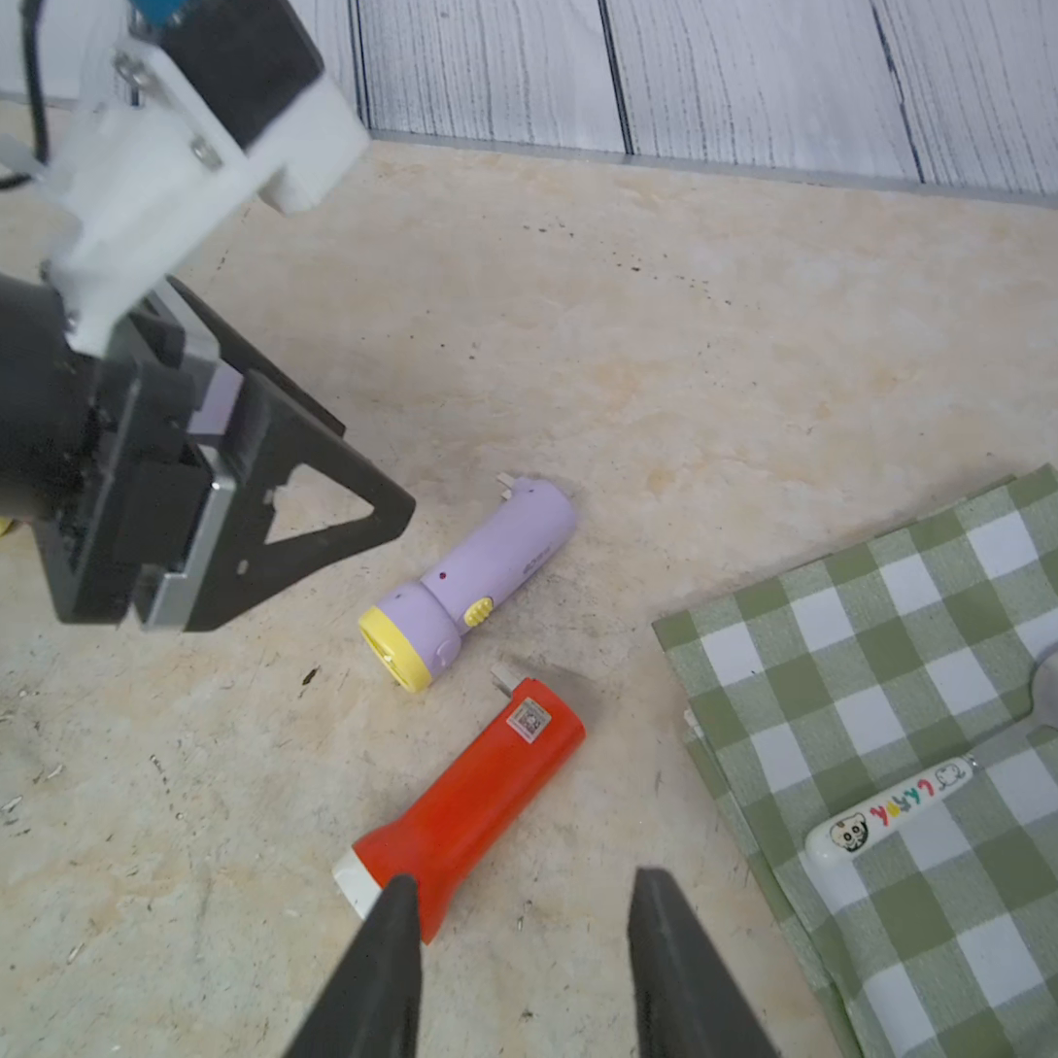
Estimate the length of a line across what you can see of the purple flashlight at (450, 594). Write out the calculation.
Physical size ≈ 11.7 cm
Edges: (383, 663), (557, 488)
Apparent size = √((557 - 383)² + (663 - 488)²) = 247 px
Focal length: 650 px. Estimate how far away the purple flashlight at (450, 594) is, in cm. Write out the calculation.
Distance from the camera = focal length × physical size / apparent size = 650 × 11.7 / 247 = 30.8 cm
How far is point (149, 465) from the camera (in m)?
0.154
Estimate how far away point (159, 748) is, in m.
0.318
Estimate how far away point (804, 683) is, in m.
0.300
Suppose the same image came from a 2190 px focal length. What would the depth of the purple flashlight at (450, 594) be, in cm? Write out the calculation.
Distance from the camera = focal length × physical size / apparent size = 2190 × 11.7 / 247 = 103.7 cm
